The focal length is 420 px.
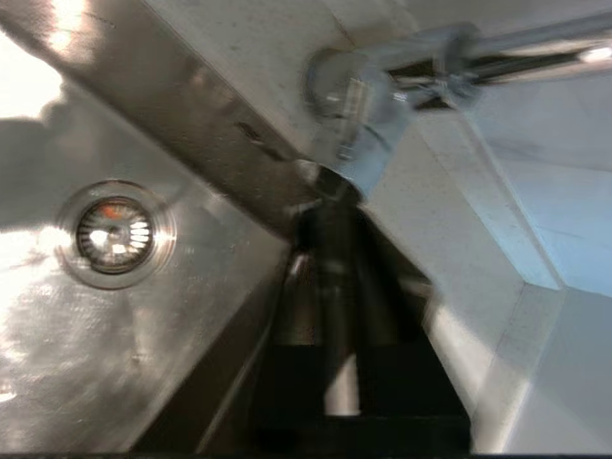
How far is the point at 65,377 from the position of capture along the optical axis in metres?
0.44

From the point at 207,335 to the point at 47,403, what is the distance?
19.2cm

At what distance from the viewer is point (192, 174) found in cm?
49.3

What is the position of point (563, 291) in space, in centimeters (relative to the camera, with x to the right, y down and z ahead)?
(32.8, 7.9, 53.4)

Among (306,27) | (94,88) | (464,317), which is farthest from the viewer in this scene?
(464,317)

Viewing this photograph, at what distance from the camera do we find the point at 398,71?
0.24m

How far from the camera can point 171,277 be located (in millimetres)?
507

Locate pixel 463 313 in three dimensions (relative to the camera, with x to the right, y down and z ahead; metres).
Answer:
(0.207, 0.112, 0.552)

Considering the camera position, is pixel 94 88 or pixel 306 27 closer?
pixel 306 27

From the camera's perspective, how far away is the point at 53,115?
0.40m

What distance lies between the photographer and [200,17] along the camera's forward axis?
0.27m

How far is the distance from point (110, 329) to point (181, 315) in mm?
86

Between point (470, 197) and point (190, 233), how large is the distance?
0.34m

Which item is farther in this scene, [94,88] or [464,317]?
[464,317]

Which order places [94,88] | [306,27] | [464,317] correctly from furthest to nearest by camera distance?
1. [464,317]
2. [94,88]
3. [306,27]

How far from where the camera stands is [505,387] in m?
0.52

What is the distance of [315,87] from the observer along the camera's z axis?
0.969 feet

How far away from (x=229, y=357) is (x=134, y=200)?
242 mm

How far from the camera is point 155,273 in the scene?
493 mm

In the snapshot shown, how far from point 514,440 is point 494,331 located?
0.13 m

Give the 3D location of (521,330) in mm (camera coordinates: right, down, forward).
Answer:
(280, 131, 542)

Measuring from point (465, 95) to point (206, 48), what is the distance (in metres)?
0.17

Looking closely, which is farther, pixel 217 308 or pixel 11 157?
pixel 217 308
